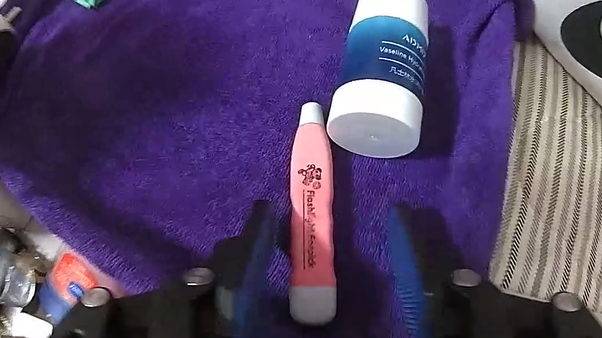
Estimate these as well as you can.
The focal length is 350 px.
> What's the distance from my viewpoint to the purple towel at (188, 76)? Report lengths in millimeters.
166 millimeters
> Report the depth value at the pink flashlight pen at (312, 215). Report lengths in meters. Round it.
0.12 meters
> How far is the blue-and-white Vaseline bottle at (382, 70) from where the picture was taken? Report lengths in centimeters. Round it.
13 centimeters
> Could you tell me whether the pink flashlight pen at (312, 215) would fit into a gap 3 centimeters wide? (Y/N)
Y
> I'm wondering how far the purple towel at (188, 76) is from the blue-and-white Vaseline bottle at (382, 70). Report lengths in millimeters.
99 millimeters
